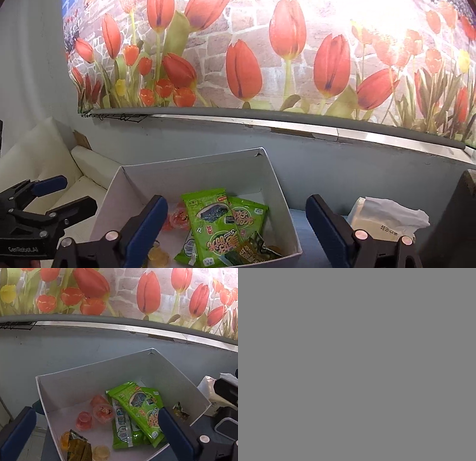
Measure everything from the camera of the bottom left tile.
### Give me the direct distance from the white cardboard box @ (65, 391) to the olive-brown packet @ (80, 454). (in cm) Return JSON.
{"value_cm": 13.5}

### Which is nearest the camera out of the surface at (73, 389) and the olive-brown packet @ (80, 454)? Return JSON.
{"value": "olive-brown packet @ (80, 454)"}

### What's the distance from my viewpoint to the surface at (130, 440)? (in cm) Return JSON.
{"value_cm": 27.7}

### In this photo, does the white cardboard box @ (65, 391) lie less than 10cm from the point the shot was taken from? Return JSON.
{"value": false}

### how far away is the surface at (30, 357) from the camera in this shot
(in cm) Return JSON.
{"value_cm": 42.3}

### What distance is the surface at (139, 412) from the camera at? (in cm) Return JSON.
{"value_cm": 28.7}

